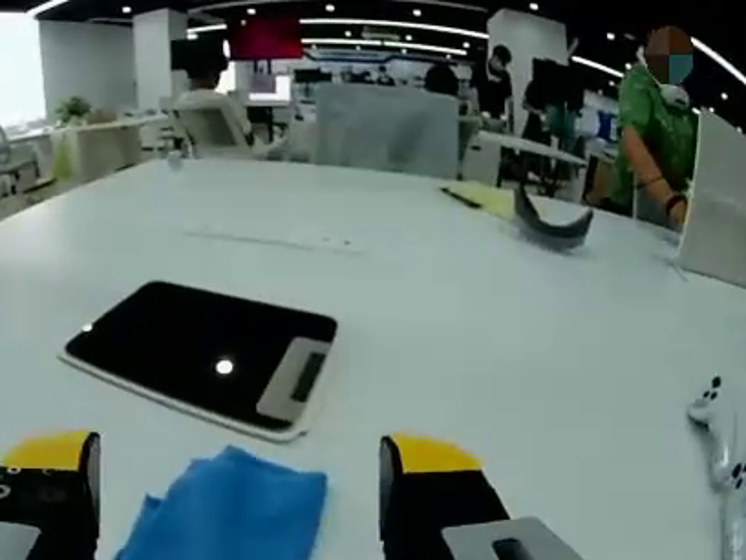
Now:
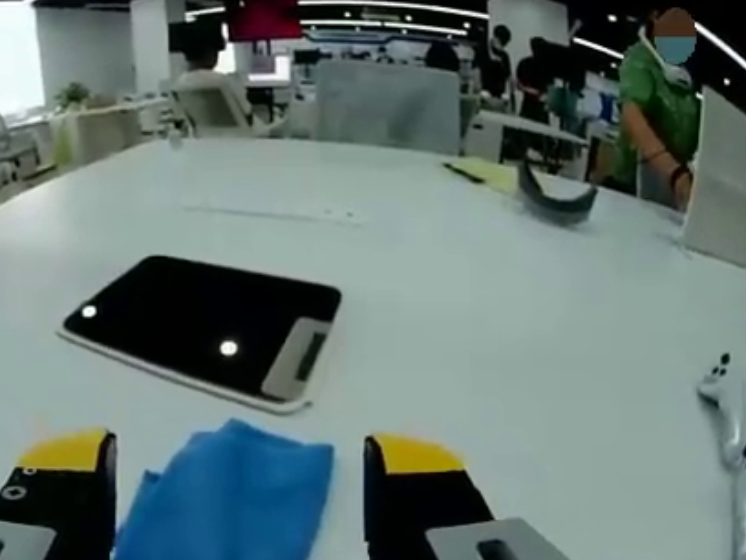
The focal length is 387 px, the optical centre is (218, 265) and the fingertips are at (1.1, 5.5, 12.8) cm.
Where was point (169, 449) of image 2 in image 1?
[169, 476]
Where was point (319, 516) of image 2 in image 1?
[312, 541]
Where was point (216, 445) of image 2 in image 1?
[214, 472]
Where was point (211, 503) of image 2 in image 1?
[209, 527]
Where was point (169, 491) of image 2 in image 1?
[169, 516]
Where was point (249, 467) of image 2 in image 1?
[246, 493]
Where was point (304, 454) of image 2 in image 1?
[299, 481]
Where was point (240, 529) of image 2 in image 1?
[238, 553]
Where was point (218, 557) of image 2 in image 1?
out of view
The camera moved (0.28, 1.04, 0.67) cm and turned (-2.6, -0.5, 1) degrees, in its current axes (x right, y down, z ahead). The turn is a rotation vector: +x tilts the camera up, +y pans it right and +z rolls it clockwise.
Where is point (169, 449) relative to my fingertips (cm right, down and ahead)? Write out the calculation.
Match in image 1: (169, 476)
Lens distortion: too large to triangulate
Estimated depth ≈ 22.5 cm
Right of the camera ≈ -3.2 cm
Down from the camera ≈ 11.7 cm
Offset = (right, down, depth) - fingertips = (-3.2, 11.7, 22.5) - (1.1, 5.5, 12.8) = (-4.3, 6.2, 9.7) cm
Would the fingertips close on that exact spot? no
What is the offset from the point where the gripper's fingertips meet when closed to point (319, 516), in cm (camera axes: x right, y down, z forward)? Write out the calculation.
Match in image 1: (312, 541)
Lens distortion: too large to triangulate
Estimated depth ≈ 16.5 cm
Right of the camera ≈ 5.2 cm
Down from the camera ≈ 13.0 cm
Offset = (right, down, depth) - fingertips = (5.2, 13.0, 16.5) - (1.1, 5.5, 12.8) = (4.1, 7.5, 3.7) cm
Would the fingertips close on that exact spot? no
